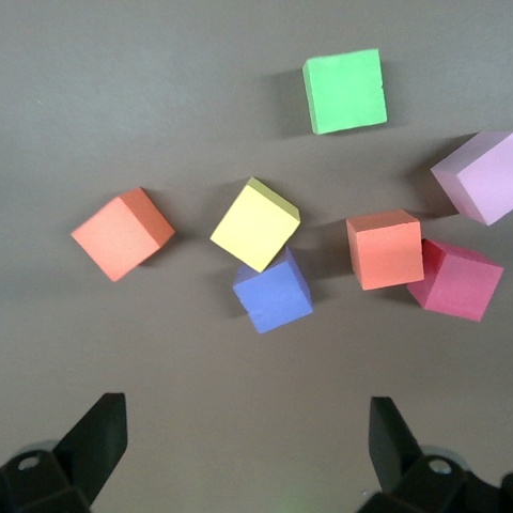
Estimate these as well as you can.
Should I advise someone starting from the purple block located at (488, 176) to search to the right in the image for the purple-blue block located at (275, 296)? no
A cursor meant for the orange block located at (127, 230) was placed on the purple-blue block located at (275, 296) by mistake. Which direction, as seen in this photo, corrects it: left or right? left
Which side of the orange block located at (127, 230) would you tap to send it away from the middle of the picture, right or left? right
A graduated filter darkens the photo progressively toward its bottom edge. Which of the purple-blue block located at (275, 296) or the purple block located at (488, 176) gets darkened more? the purple-blue block
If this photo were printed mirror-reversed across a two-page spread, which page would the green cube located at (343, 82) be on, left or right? left
